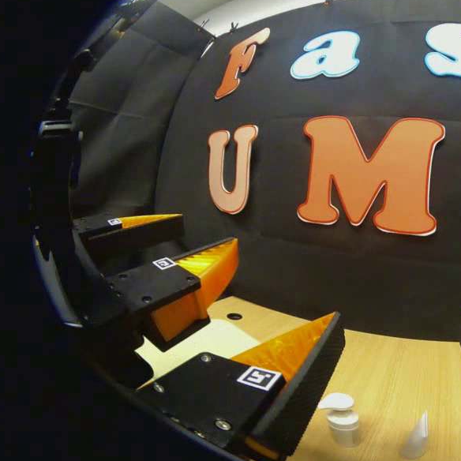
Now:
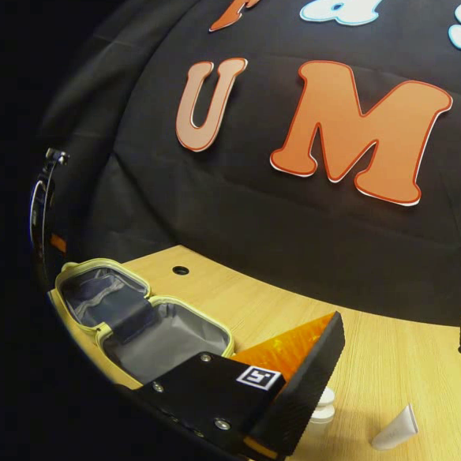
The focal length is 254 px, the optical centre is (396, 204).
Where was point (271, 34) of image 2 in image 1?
[270, 97]
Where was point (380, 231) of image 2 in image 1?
[407, 262]
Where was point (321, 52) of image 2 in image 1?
[319, 108]
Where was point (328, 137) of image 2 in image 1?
[343, 186]
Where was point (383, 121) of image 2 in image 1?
[386, 162]
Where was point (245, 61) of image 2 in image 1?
[255, 128]
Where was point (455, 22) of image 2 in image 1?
[428, 50]
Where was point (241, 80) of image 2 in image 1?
[257, 145]
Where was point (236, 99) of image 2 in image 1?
[257, 163]
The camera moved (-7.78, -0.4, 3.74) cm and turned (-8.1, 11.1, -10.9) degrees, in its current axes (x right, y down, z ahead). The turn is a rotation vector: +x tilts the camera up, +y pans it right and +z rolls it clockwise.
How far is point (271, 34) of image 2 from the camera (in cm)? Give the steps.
Same point in image 1: (270, 97)
Lens distortion: too large to triangulate
Depth ≈ 47.9 cm
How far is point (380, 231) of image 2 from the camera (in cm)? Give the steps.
Same point in image 1: (407, 262)
Lens distortion: too large to triangulate
Depth ≈ 58.7 cm
